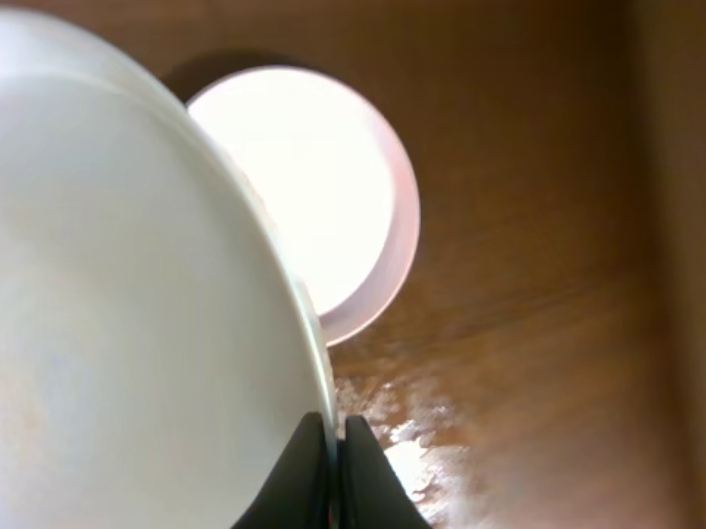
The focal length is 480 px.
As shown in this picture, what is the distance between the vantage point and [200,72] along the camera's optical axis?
1.035ft

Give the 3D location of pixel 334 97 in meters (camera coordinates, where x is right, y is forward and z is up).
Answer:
(-0.013, 0.332, 0.116)

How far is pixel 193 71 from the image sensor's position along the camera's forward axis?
0.314 meters

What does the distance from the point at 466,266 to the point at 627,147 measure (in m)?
0.231

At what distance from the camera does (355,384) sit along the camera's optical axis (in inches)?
14.20

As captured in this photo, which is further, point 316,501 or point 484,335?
point 484,335

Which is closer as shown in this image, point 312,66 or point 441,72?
point 312,66

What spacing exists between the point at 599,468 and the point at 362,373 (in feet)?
0.911

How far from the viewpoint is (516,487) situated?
1.398 ft

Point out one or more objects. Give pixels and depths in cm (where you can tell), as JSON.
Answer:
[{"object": "white plate", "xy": [87, 294]}, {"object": "counter", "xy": [543, 294], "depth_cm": 43.9}]

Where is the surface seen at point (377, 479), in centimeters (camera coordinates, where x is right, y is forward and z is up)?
(0.3, 6.7, -3.0)

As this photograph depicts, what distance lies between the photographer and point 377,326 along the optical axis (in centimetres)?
36.9

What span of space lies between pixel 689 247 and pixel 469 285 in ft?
0.856

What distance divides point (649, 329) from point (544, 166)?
8.32 inches

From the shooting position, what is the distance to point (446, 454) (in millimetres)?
395

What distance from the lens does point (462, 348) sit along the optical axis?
40.2 cm

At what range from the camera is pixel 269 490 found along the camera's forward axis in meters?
0.064
